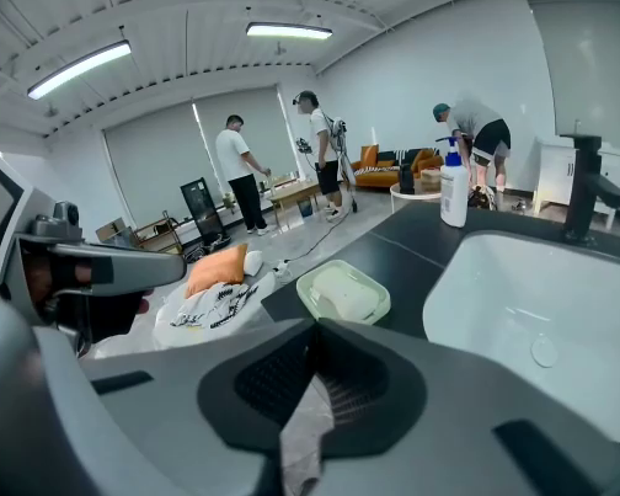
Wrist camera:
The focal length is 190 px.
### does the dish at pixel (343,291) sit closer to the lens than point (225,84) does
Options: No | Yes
Yes

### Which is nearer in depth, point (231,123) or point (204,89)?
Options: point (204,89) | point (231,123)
point (231,123)

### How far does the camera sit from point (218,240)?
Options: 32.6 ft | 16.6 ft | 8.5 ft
8.5 ft

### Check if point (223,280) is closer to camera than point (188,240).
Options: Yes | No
Yes

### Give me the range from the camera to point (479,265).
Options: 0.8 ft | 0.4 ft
0.8 ft

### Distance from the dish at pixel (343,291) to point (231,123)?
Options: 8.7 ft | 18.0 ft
8.7 ft

